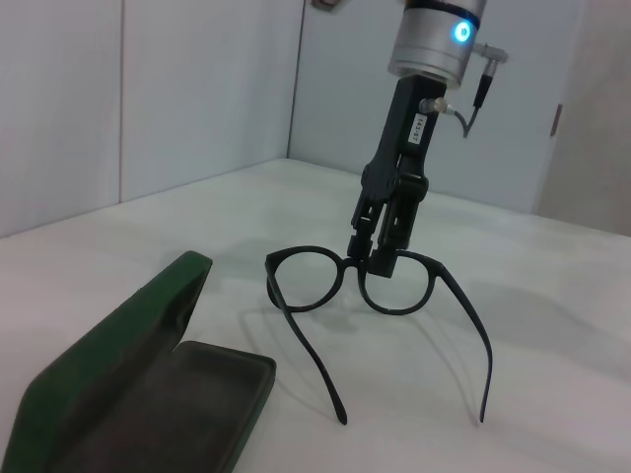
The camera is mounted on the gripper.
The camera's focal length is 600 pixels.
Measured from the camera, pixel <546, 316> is 53 cm away.
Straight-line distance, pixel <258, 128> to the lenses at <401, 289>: 43 cm.
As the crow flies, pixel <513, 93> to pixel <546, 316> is 40 cm.
